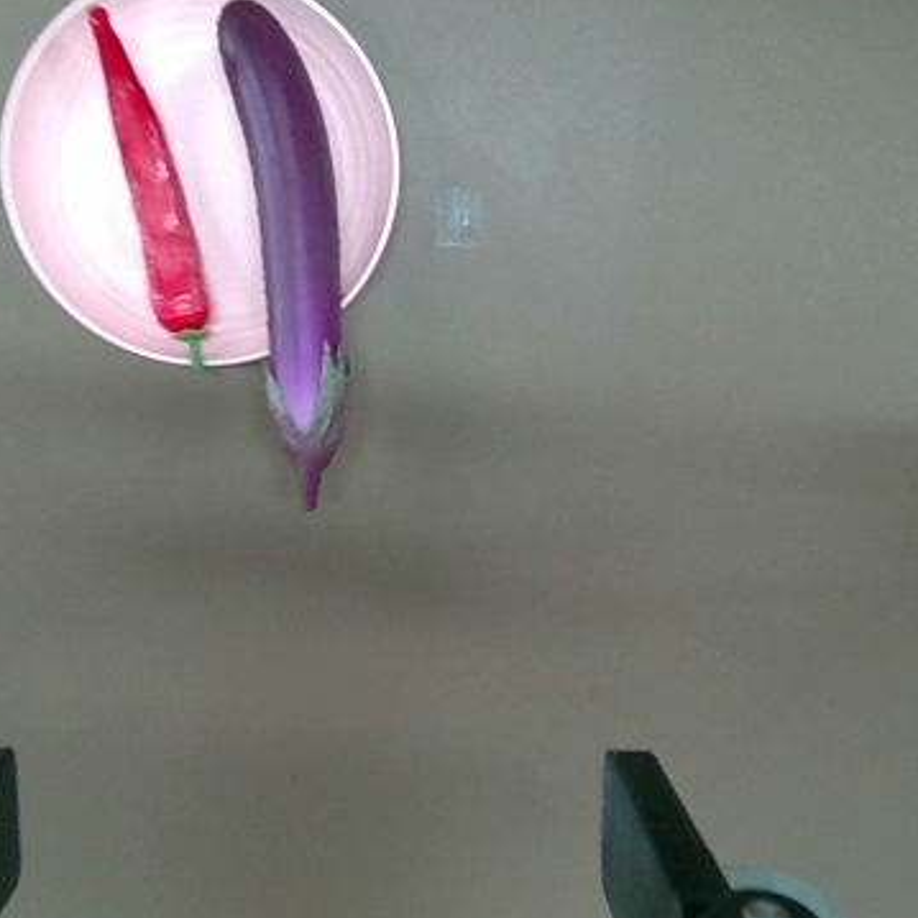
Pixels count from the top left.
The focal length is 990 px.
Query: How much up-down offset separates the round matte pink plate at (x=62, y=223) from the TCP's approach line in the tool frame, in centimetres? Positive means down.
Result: -12.1
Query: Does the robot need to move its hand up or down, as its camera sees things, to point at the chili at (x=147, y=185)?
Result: up
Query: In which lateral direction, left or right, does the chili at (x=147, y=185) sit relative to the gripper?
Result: left
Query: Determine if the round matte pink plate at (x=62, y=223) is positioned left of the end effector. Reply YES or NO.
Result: YES.
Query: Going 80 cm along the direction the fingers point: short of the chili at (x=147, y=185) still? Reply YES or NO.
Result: NO.
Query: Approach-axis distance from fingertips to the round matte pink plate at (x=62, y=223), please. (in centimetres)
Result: 35.4
